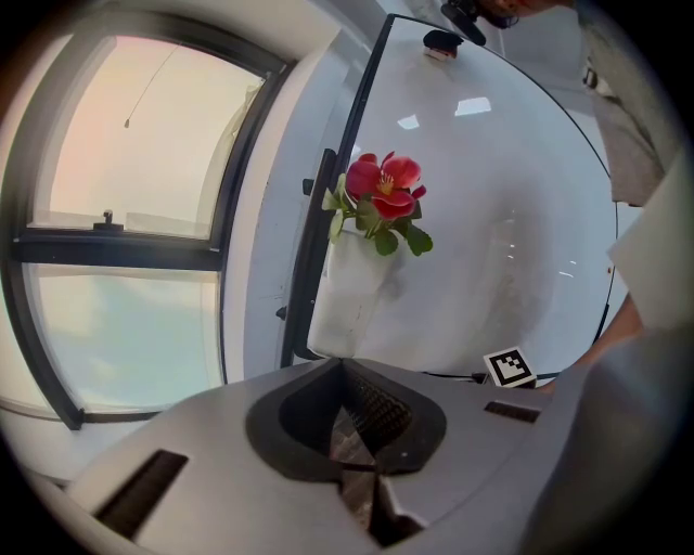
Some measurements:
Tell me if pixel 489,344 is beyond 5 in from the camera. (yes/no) Yes.
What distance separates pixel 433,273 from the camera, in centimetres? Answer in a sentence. The estimated depth of pixel 433,273 from the camera is 23.4 cm.
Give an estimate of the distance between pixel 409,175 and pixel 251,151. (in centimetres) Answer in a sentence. Pixel 409,175 and pixel 251,151 are 61.5 cm apart.
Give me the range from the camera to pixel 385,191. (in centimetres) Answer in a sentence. From the viewpoint of this photo, pixel 385,191 is 12.1 cm away.
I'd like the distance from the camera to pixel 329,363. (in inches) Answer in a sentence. The camera is separated from pixel 329,363 by 3.7 in.
